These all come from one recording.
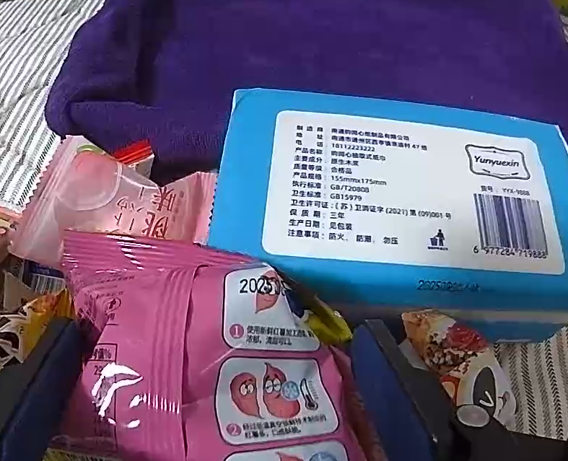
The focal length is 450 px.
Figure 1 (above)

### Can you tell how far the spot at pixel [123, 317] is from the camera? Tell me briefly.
3.7 in or so.

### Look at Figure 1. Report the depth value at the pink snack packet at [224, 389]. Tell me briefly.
Maybe 3.6 in.

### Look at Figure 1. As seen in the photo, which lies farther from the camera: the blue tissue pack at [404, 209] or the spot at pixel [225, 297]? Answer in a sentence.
The blue tissue pack at [404, 209] is the farther one.

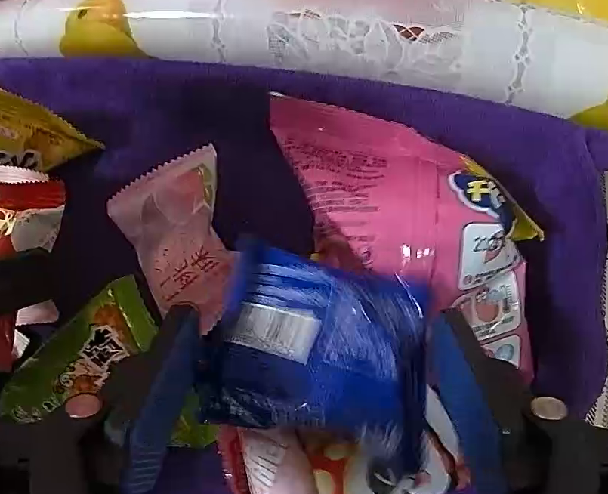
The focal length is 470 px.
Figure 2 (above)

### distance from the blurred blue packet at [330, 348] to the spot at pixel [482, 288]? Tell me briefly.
Approximately 2.3 in.

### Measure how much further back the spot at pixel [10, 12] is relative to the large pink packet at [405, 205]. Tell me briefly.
Something like 2.4 in.

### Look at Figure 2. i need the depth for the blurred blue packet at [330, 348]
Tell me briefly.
4.1 in, roughly.

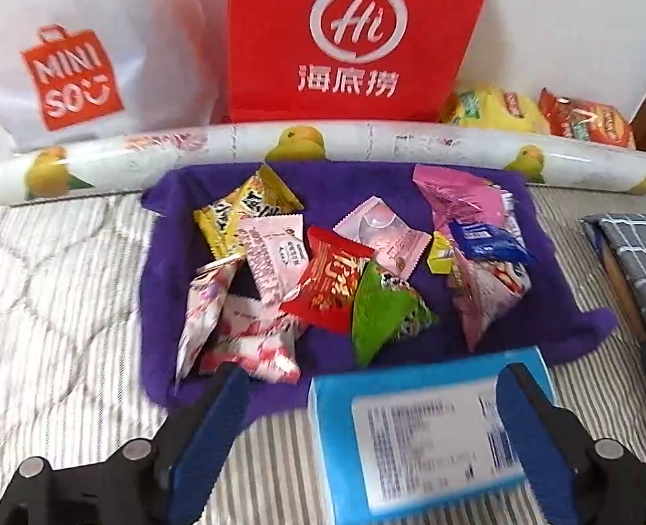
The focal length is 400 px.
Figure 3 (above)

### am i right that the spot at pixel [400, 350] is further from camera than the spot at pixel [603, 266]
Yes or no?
no

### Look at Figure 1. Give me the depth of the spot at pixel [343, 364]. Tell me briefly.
4.4 in, roughly.

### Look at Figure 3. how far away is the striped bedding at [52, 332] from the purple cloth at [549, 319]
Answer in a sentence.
That's roughly 16.3 in.

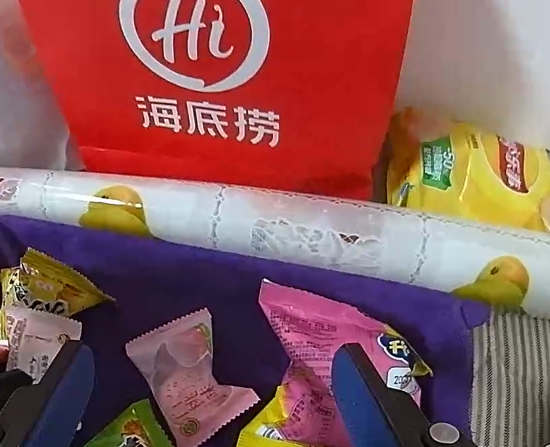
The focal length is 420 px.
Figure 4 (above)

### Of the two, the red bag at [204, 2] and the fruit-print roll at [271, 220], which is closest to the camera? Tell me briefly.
Should be the red bag.

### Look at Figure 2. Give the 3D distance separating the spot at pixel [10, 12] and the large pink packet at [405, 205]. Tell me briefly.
Around 9.0 in, point to point.

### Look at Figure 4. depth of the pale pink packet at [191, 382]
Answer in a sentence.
The depth is 8.3 in.

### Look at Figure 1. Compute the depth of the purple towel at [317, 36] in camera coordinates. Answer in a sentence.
Its depth is about 11.5 in.

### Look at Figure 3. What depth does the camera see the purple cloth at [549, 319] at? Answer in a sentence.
The purple cloth at [549, 319] sits about 11.6 in away.

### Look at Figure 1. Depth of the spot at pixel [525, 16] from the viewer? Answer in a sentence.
The spot at pixel [525, 16] sits about 11.5 in away.

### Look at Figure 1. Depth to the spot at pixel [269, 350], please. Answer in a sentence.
The spot at pixel [269, 350] sits about 3.8 in away.

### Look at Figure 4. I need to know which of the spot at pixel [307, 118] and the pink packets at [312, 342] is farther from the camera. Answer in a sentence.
The farther one is the spot at pixel [307, 118].

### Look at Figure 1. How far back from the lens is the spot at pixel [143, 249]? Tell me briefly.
About 4.5 in.

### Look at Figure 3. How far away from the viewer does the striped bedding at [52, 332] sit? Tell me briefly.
Roughly 10.8 in.

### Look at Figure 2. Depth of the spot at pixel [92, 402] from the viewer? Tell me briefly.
3.1 in from the camera.

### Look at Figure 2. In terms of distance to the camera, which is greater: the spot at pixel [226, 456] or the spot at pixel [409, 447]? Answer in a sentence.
The spot at pixel [226, 456] sits farther back.

